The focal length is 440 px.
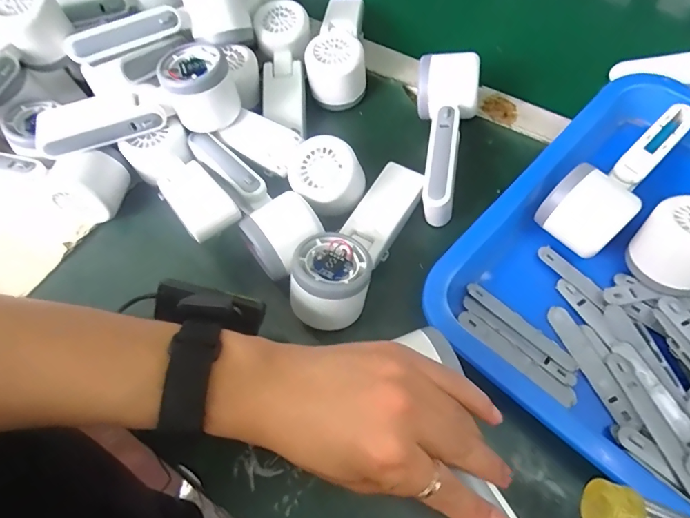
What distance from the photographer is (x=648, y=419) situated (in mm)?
293

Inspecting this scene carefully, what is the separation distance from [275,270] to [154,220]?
0.496 feet

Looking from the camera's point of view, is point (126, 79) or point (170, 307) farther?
point (126, 79)

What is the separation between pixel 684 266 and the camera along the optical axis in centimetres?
31.6

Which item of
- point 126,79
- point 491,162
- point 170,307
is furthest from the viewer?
point 491,162

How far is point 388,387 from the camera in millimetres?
225

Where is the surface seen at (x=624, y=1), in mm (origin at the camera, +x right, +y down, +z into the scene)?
(490, -452, 777)

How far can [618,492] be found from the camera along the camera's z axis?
20.3 centimetres

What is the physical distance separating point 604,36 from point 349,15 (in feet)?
1.99

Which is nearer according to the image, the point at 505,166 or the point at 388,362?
the point at 388,362

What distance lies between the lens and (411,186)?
0.38 m

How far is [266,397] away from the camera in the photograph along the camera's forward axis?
0.24m

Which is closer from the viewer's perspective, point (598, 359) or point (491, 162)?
point (598, 359)

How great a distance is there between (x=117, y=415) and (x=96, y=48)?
0.35 metres

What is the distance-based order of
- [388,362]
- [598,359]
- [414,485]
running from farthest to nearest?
[598,359]
[388,362]
[414,485]

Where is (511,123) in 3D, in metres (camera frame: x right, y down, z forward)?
(0.166, -0.135, 0.441)

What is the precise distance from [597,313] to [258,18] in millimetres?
421

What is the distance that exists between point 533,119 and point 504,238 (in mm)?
149

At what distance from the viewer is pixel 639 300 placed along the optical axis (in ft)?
1.09

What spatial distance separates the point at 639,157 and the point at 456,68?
0.17m

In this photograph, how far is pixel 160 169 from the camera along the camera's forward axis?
405 mm

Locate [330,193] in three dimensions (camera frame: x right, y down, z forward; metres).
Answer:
(-0.012, -0.053, 0.357)

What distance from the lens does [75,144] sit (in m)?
0.38
